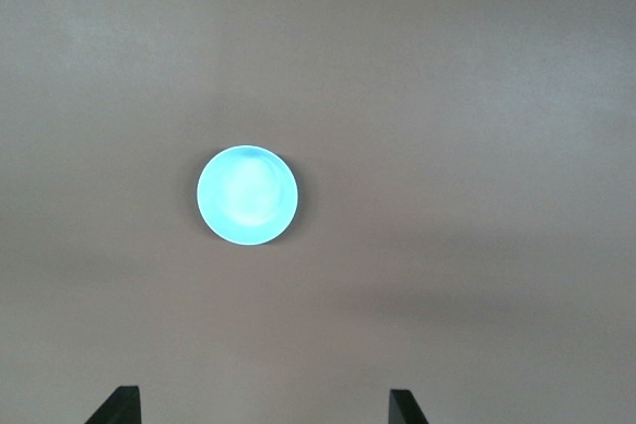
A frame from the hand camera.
1. My camera shows the blue bowl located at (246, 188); should I move up or down in this frame to point straight at it?
up
2. In this picture, the blue bowl is left of the gripper or right?
left
3. Along the direction of approach, how far does the blue bowl lie ahead of the tips? (in cm) Digits only.
39.0
